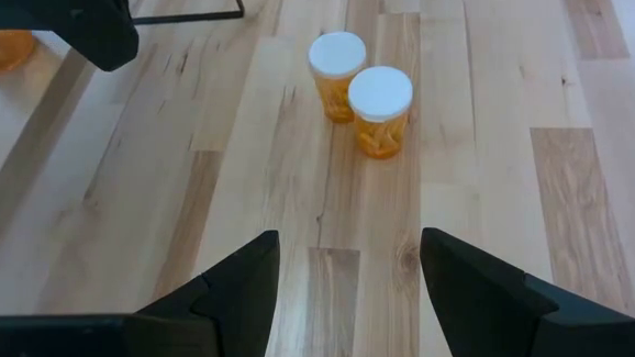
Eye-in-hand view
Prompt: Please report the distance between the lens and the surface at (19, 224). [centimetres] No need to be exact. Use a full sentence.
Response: From where the picture was taken, the surface at (19, 224) is about 33 cm away.

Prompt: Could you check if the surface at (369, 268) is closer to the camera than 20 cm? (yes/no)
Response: no

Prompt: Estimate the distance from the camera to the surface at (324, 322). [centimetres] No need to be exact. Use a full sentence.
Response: Relative to the camera, the surface at (324, 322) sits at a depth of 25 cm.

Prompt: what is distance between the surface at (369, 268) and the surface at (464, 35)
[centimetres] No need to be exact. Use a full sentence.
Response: The surface at (369, 268) and the surface at (464, 35) sit about 25 cm from each other.

